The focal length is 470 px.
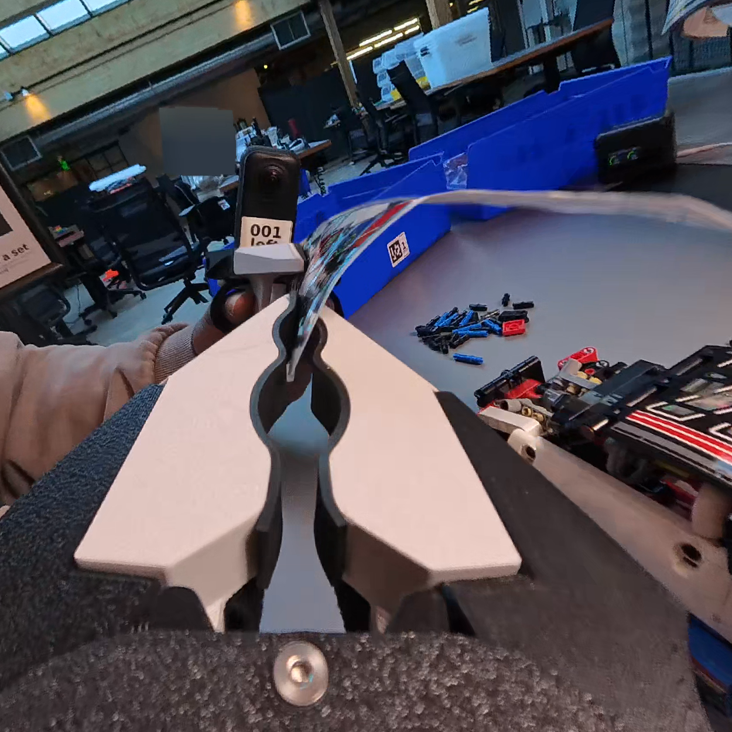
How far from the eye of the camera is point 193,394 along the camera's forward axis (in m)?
0.090

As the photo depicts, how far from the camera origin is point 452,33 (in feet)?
13.202

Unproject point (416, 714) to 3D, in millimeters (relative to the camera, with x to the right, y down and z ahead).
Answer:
(4, 34, 50)

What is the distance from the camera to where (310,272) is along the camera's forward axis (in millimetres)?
142

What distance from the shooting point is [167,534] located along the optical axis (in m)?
0.065

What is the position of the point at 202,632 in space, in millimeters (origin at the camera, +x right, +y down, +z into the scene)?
(-20, 31, 55)

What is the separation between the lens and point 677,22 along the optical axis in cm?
39.1

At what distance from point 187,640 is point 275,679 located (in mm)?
10

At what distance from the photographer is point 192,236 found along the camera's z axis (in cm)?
357.3

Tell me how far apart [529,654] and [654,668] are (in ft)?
0.046

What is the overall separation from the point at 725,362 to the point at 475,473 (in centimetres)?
15.5

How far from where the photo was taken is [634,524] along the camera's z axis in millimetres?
176

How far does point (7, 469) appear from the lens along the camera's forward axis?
1.215 feet

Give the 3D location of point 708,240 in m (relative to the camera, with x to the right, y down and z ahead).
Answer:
(0.267, -0.104, 0.417)

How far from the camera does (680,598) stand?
0.164m
